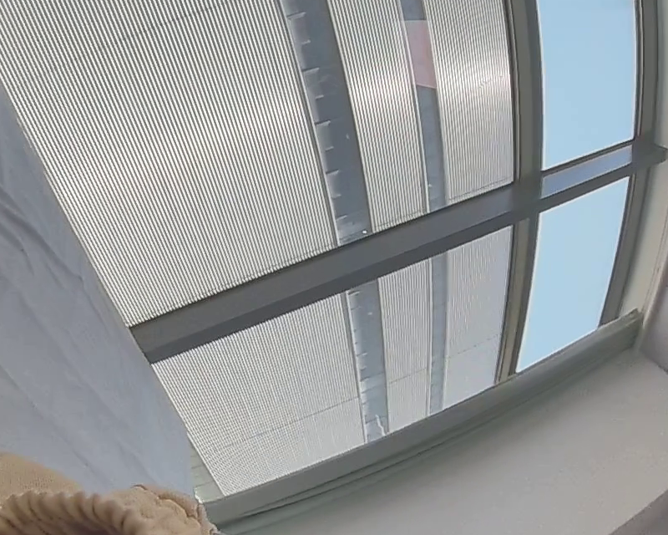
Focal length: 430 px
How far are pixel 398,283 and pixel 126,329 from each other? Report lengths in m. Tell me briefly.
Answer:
The segment joining pixel 398,283 and pixel 126,329 has a length of 1.01 metres.
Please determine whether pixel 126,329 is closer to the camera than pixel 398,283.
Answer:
Yes.
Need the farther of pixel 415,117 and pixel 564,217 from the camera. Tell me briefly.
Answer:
Checking pixel 415,117 against pixel 564,217, the farther from the camera turns out to be pixel 564,217.
